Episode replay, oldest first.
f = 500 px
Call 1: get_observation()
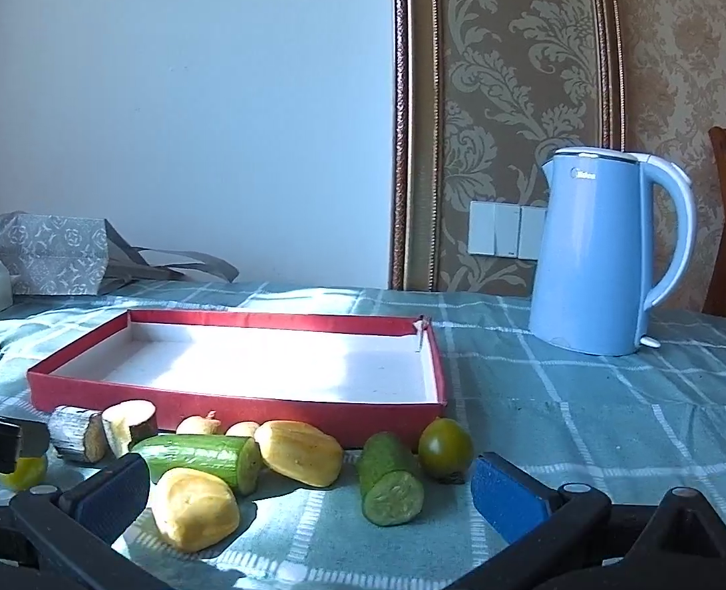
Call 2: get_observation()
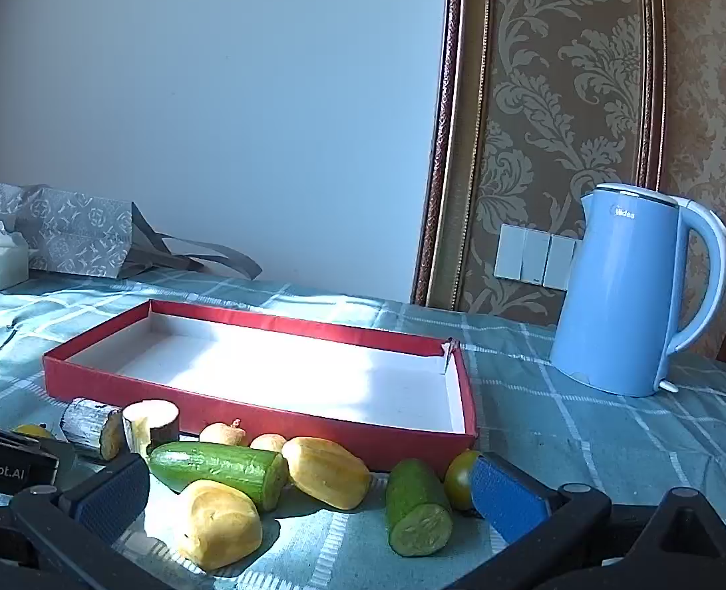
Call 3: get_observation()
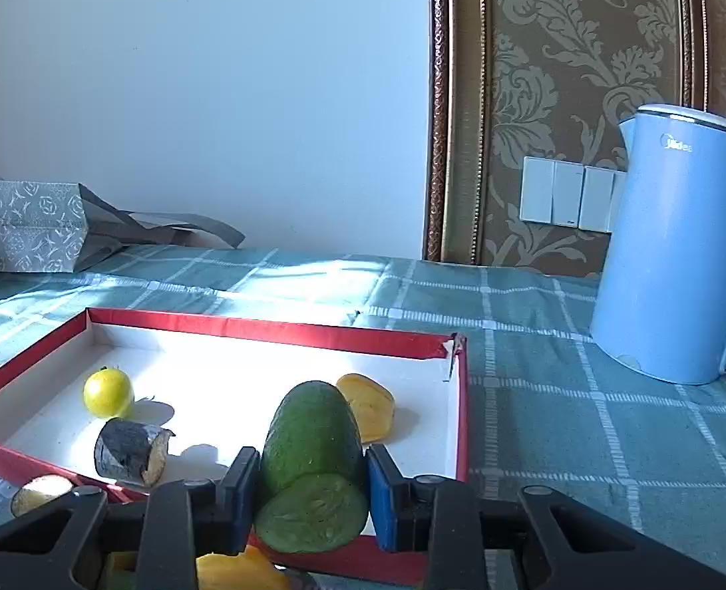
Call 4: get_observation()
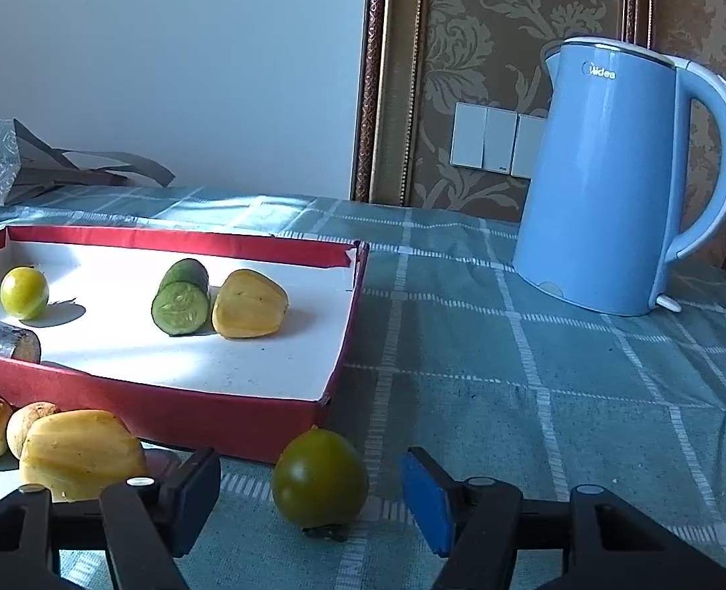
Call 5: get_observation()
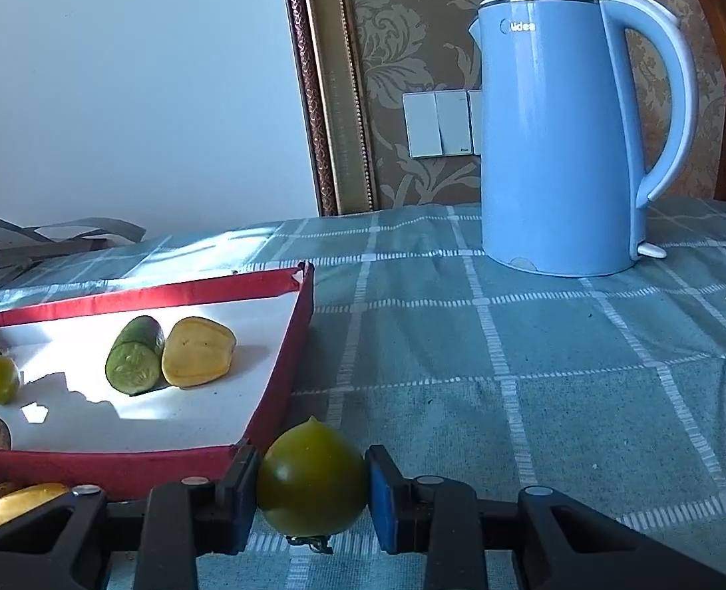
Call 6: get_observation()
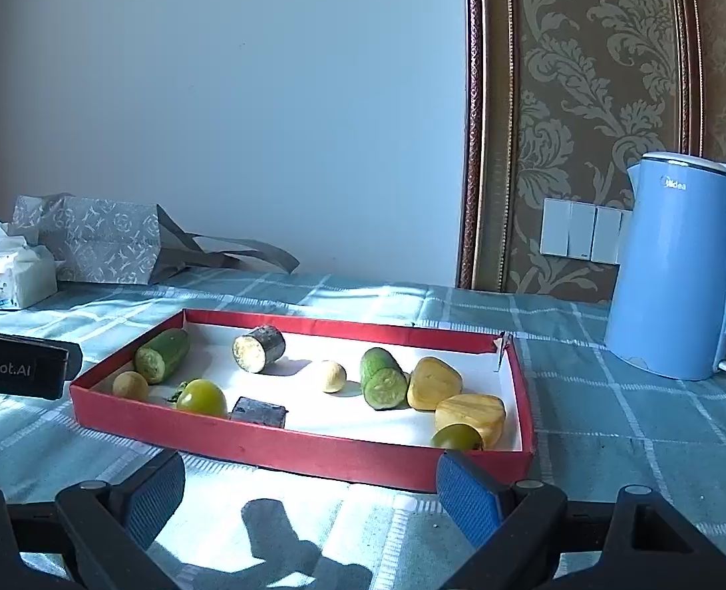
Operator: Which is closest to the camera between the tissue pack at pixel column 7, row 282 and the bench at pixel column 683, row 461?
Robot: The bench is nearer.
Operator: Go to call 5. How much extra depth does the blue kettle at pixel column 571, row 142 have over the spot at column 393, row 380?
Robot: It's 8.1 cm farther away.
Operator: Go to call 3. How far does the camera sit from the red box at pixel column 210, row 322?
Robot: Roughly 38.0 cm from the viewpoint.
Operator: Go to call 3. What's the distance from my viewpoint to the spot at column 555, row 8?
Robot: Approximately 56.5 cm.
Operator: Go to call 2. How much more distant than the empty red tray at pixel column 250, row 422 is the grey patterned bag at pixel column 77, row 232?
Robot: The grey patterned bag at pixel column 77, row 232 is farther by 35.6 cm.
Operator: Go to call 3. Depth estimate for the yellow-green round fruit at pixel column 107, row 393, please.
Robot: 27.6 cm.
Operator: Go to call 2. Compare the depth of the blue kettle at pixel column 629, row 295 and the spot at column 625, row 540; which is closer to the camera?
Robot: That's the spot at column 625, row 540.
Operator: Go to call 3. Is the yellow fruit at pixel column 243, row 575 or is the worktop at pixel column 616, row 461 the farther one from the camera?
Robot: I'd go with the worktop.
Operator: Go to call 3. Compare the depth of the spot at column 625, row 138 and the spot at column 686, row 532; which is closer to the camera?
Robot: the spot at column 686, row 532
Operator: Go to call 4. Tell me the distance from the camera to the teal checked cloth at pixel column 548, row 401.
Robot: Looks like 26.2 cm.
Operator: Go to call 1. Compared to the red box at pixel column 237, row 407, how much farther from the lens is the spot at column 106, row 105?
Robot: Just about 59.4 cm.
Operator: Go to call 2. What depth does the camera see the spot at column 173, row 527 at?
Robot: Depth: 22.1 cm.
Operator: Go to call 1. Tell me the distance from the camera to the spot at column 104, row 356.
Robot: It's about 43.1 cm away.
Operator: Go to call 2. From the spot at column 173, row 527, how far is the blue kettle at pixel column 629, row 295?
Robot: Estimated: 50.3 cm.
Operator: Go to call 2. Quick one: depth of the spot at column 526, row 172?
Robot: Close to 78.8 cm.
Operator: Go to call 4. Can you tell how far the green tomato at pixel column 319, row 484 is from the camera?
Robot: I'd say 15.8 cm.
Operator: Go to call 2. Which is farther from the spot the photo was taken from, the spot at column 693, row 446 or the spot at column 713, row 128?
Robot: The spot at column 713, row 128 is the more distant one.
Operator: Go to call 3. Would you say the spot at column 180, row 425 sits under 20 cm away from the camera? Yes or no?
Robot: No.
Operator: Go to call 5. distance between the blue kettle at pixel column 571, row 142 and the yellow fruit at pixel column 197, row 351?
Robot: The distance is about 31.0 cm.
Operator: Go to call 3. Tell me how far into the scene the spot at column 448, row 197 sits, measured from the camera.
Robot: Roughly 67.1 cm.
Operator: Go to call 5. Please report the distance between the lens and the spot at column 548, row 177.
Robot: Depth: 36.7 cm.
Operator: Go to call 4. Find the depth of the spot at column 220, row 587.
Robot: Close to 14.0 cm.
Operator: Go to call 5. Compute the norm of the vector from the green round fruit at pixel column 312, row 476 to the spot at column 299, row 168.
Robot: I get 65.7 cm.
